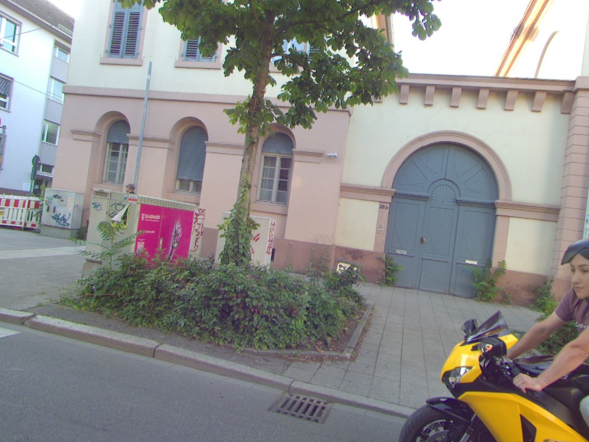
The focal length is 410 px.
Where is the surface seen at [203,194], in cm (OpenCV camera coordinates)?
(-262, -75, 1210)

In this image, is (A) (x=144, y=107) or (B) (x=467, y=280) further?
(A) (x=144, y=107)

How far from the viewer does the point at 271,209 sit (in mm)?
11747

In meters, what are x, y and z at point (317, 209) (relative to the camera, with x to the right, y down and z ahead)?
(0.63, -0.31, 11.16)

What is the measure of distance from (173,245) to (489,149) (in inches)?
318

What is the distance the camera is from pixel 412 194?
11020mm

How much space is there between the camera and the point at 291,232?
11333 millimetres

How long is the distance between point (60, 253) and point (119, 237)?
4.73 meters

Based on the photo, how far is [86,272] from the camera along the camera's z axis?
317 inches

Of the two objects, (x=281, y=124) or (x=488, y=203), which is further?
(x=488, y=203)

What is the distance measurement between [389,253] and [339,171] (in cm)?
257

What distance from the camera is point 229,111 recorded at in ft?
18.4

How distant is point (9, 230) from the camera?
47.0 ft

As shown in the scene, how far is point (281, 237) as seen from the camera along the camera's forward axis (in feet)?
38.2

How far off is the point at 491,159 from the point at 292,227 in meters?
5.48

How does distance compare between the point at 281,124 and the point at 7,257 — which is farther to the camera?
the point at 7,257

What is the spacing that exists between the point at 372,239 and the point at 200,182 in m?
5.50

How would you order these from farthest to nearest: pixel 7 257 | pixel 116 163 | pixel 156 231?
pixel 116 163 → pixel 7 257 → pixel 156 231

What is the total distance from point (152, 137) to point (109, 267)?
7.23m

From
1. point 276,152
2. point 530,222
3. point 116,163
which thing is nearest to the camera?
point 530,222

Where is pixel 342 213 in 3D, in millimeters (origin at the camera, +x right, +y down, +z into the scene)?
(1343, -193, 11365)

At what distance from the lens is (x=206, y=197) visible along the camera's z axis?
12053 millimetres

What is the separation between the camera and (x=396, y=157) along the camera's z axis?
1102cm
